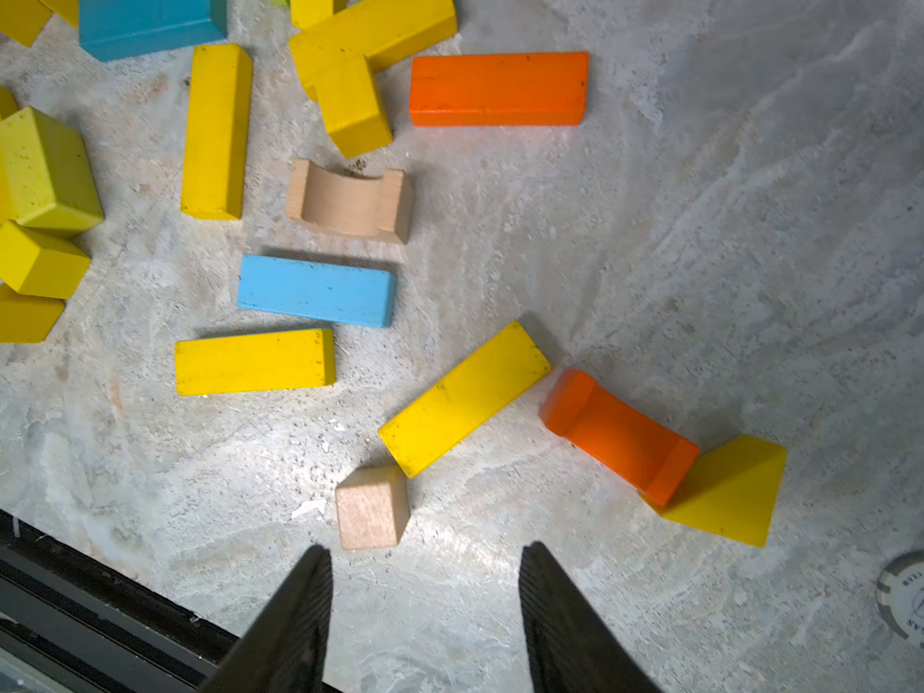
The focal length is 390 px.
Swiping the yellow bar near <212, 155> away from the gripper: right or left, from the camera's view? left
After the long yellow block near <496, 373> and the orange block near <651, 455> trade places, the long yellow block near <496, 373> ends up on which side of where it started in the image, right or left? right
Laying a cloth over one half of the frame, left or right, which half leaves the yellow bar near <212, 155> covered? left
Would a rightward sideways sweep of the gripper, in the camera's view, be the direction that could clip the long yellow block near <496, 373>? yes
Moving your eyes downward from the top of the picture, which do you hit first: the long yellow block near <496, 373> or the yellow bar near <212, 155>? the yellow bar
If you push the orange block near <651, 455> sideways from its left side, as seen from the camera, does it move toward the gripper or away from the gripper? away from the gripper
